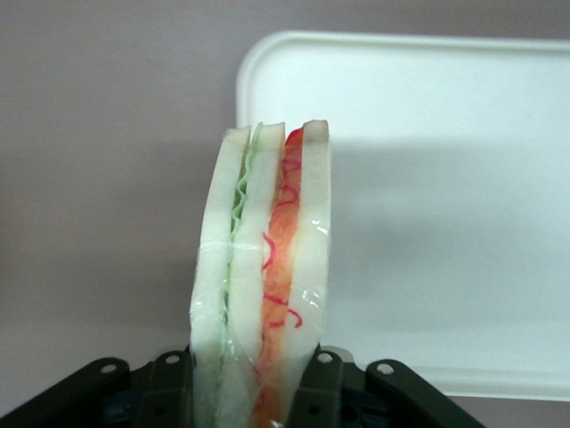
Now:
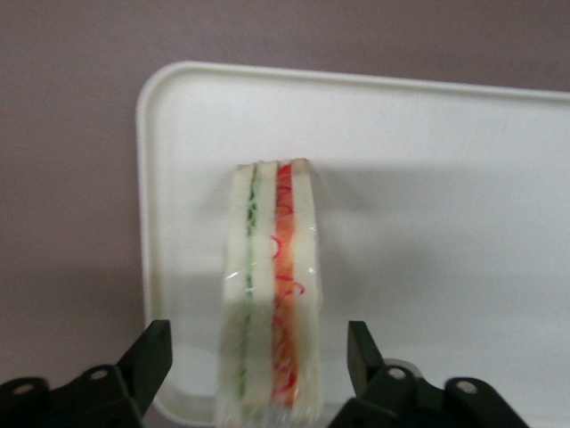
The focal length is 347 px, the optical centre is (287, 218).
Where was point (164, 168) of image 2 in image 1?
hidden
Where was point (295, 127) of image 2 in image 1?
[392, 94]
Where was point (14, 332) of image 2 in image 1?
[114, 304]
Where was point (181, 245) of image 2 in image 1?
hidden
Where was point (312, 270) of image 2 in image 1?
moved
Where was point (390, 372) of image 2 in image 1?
on the gripper
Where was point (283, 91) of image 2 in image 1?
[382, 58]
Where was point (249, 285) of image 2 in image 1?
moved
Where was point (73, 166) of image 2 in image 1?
[171, 142]
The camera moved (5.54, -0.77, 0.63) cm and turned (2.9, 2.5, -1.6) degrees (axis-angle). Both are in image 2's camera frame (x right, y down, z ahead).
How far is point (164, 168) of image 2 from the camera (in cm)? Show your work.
Same point in image 1: hidden, so can't triangulate
Depth ≈ 23.0 cm
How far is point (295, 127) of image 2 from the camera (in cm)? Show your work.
Same point in image 1: (392, 94)
Lens distortion: small
Without the rotation = (392, 94) rotated by (-2.9, -2.5, 1.6) degrees = (377, 118)
Disparity in x = 377 - 295 = 82 px
Pixels from centre = 377 - 287 = 90 px
Depth = (focal length × move right - pixels from centre × move ahead) / disparity = (347 × 5.54 - 90 × 0.63) / 82 = (1922.38 - 56.7) / 82 = 1865.68 / 82 = 22.8 cm
